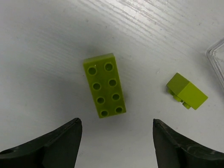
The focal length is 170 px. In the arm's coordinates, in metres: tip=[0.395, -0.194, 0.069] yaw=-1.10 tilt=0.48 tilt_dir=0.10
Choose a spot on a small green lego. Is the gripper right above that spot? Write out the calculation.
Small green lego: pixel (186, 91)
Where the gripper would land: (112, 105)
Gap right in the image ~ 0.075 m
Gap up in the image ~ 0.017 m
Image right, in the arm's axes = (cos(yaw), sin(yaw)) = (cos(-1.10), sin(-1.10)) = (0.454, -0.891)
Image up, in the arm's axes = (-sin(yaw), cos(yaw)) = (0.891, 0.454)
Move = gap right * image right + gap up * image up = 0.075 * (0.454, -0.891) + 0.017 * (0.891, 0.454) = (0.049, -0.059) m
Target = tip + move = (0.395, -0.194) + (0.049, -0.059) = (0.444, -0.253) m
Distance to move = sqrt(0.049**2 + (-0.059)**2) = 0.077 m
Lined up (within 0.02 m)? 0.077 >= 0.02, so no
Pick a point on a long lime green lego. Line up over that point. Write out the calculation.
Long lime green lego: pixel (105, 85)
Where the gripper would land: (112, 105)
Gap right in the image ~ -0.006 m
Gap up in the image ~ 0.023 m
Image right, in the arm's axes = (cos(yaw), sin(yaw)) = (cos(-1.10), sin(-1.10)) = (0.454, -0.891)
Image up, in the arm's axes = (-sin(yaw), cos(yaw)) = (0.891, 0.454)
Move = gap right * image right + gap up * image up = -0.006 * (0.454, -0.891) + 0.023 * (0.891, 0.454) = (0.018, 0.016) m
Target = tip + move = (0.395, -0.194) + (0.018, 0.016) = (0.413, -0.178) m
Distance to move = sqrt(0.018**2 + 0.016**2) = 0.024 m
Lined up already (within 0.02 m)? 0.024 >= 0.02, so no
